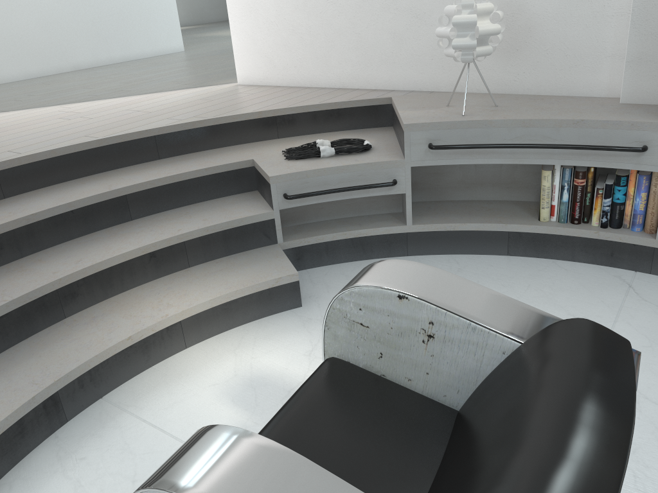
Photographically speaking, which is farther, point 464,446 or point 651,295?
point 651,295

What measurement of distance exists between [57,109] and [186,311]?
7.62ft

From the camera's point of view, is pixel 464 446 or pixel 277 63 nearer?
pixel 464 446

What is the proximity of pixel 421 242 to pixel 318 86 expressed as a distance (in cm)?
148

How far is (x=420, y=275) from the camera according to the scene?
4.54 ft

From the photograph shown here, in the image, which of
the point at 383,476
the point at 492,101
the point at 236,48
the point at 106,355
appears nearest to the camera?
the point at 383,476

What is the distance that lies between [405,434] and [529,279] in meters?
1.58

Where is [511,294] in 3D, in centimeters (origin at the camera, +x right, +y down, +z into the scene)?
(80, 29, 252)

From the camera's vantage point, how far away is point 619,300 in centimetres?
240

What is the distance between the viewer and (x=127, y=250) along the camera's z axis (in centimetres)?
244

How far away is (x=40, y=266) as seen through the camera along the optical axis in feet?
7.76

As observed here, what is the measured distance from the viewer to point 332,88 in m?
3.76

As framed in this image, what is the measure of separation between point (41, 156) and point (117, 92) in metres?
1.79

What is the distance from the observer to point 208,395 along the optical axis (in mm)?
2053

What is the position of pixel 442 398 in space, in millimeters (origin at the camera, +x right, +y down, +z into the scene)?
(275, 412, 1383)

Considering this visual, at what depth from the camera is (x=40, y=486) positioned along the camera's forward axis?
5.65 ft

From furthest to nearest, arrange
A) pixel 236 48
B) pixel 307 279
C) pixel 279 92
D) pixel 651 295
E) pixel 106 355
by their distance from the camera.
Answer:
pixel 236 48 → pixel 279 92 → pixel 307 279 → pixel 651 295 → pixel 106 355

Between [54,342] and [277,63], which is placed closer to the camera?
[54,342]

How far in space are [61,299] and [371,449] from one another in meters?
1.57

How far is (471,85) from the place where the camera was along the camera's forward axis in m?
3.22

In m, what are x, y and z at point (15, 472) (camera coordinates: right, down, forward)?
(-0.98, 0.76, 1.79)

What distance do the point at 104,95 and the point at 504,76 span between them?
2.90 metres

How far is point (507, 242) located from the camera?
2.84 m
